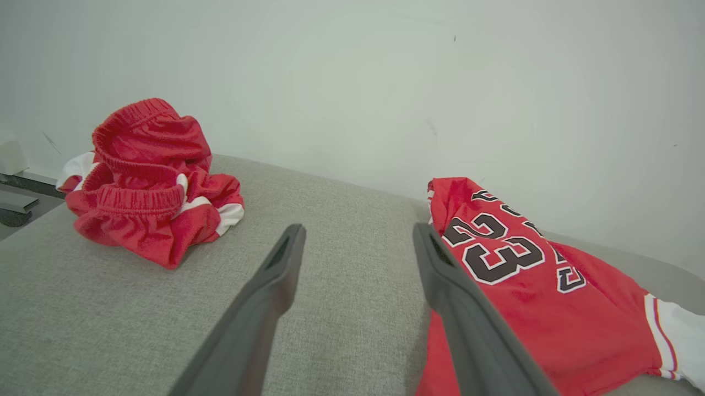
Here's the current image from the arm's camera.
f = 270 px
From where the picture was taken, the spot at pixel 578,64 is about 0.479 meters away.
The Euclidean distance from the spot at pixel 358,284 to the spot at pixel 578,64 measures 0.575 meters.
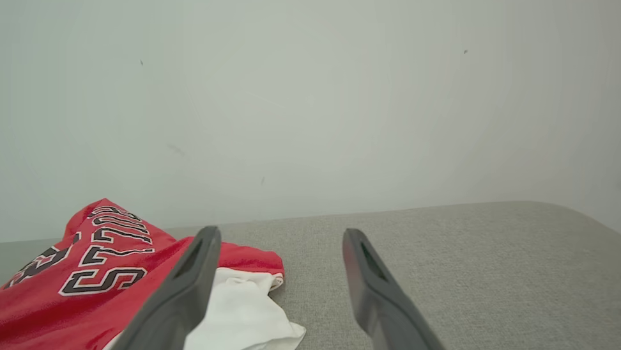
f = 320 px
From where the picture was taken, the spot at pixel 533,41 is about 0.539 meters away.
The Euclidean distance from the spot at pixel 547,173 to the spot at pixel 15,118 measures 1.024 meters.
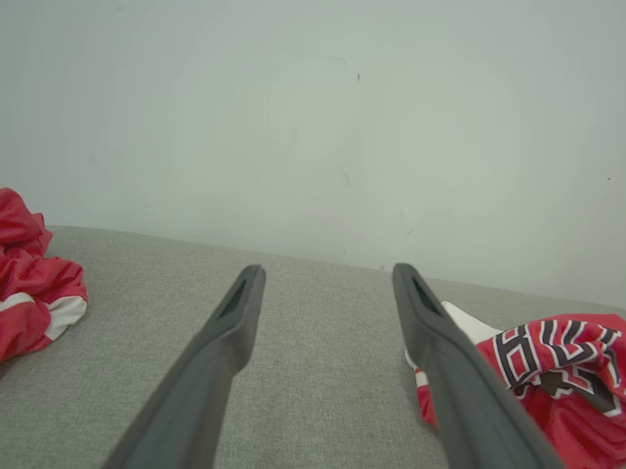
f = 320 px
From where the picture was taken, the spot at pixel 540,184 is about 0.608 meters away.
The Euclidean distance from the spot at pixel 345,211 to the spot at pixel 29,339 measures 0.473 meters.
